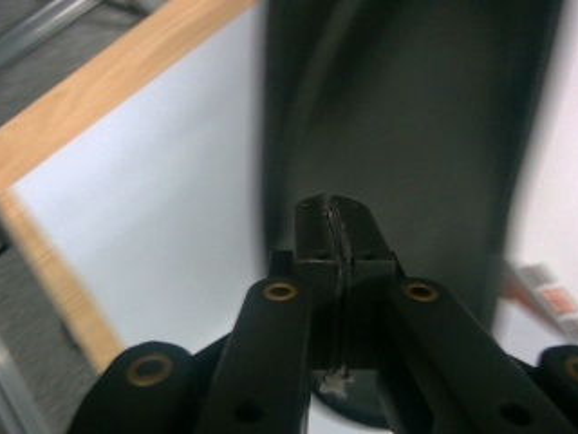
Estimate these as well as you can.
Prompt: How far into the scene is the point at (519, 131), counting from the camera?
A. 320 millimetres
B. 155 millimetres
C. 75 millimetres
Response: A. 320 millimetres

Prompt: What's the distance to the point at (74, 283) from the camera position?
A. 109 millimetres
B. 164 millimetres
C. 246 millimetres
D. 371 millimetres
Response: D. 371 millimetres

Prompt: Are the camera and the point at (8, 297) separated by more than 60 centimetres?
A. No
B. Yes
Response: B. Yes

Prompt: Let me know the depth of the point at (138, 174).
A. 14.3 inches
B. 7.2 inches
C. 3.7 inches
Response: A. 14.3 inches

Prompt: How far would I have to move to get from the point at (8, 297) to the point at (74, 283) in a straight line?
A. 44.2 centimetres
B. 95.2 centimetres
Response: B. 95.2 centimetres

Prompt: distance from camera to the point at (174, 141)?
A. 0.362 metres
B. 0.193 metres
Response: A. 0.362 metres

